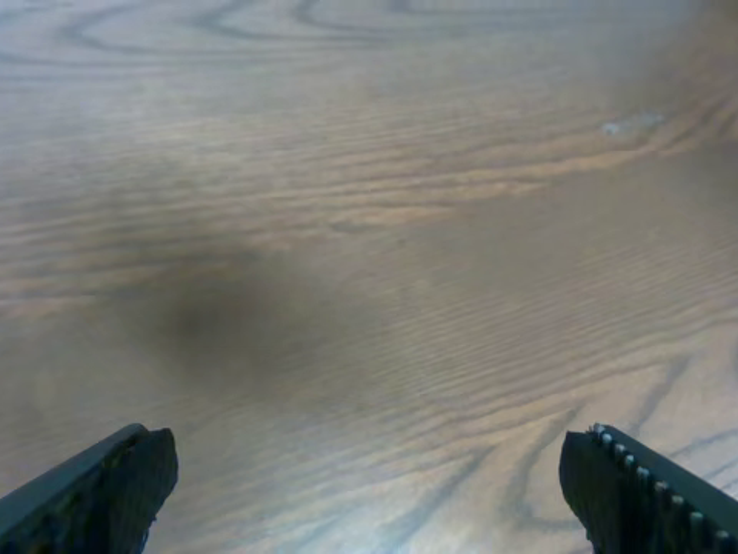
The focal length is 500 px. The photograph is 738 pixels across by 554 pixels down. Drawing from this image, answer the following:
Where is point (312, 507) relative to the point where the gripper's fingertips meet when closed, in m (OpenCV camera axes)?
(-0.033, 0.103, 0.202)

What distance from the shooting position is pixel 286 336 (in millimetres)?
340

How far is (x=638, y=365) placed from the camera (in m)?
0.385

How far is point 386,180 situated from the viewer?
415 millimetres

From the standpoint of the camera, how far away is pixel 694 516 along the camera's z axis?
6.3cm

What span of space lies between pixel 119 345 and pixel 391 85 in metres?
0.321

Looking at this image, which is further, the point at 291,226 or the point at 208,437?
the point at 291,226

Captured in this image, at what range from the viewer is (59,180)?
0.357 m

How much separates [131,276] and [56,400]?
0.291 ft

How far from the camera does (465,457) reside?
0.327 metres

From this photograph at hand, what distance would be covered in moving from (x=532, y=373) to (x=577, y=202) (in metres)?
0.174

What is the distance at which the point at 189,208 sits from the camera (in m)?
0.367

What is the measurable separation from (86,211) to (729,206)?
1.870ft

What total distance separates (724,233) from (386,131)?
33.5cm

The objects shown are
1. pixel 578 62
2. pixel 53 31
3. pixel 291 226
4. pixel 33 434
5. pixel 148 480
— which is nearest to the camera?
pixel 148 480

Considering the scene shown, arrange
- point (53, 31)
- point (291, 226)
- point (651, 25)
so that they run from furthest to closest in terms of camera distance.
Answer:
point (651, 25) → point (53, 31) → point (291, 226)

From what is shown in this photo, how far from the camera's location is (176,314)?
1.087 ft

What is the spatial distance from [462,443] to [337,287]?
13.8 centimetres

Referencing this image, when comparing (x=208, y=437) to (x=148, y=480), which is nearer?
(x=148, y=480)

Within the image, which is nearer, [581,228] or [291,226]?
[291,226]

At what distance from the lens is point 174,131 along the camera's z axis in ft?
1.296

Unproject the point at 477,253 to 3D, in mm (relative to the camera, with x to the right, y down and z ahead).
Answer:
(87, -19, 401)

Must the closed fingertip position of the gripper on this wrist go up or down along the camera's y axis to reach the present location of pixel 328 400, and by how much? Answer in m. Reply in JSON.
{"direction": "down", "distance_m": 0.047}

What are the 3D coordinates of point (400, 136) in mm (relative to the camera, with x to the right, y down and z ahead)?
(28, -124, 440)

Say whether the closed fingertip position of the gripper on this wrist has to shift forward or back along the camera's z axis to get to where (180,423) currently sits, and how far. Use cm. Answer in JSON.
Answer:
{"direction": "forward", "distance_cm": 20.7}

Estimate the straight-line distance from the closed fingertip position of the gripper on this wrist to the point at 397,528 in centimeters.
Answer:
23.8

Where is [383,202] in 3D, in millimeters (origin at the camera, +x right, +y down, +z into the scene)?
(12, -60, 405)
